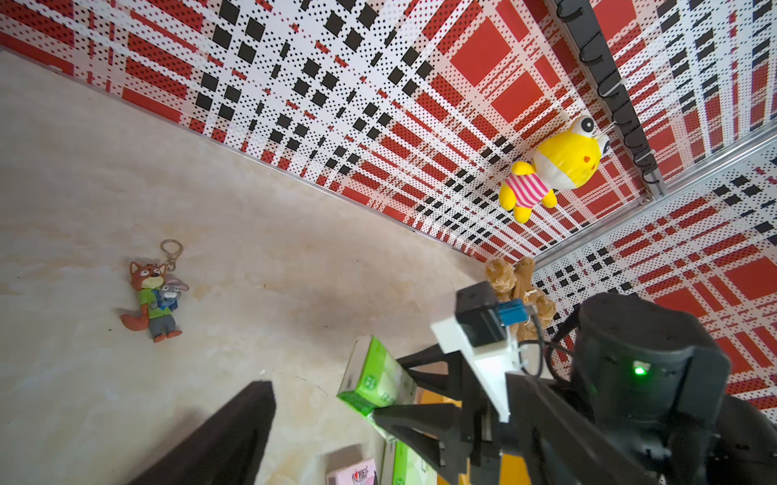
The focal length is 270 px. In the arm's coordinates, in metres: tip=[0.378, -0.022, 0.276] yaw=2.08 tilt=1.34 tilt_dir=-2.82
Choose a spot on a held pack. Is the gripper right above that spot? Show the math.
Held pack: pixel (378, 382)
Spot straight below the gripper: (205, 481)
Offset right in the image ~ 0.083 m
Offset up in the image ~ 0.057 m
Image right, in the arm's axes = (cos(yaw), sin(yaw)) = (cos(2.08), sin(2.08)) = (-0.487, 0.873)
Image up, in the arm's axes = (-sin(yaw), cos(yaw)) = (-0.873, -0.487)
Move = offset right * image right + offset up * image up = 0.083 * (-0.487, 0.873) + 0.057 * (-0.873, -0.487) = (-0.090, 0.045) m
Goal = tip + move = (0.378, -0.022) + (-0.090, 0.045) = (0.288, 0.023) m
Distance to move = sqrt((-0.090)**2 + 0.045**2) = 0.101 m
Lined up (within 0.02 m)? 0.101 >= 0.02, so no
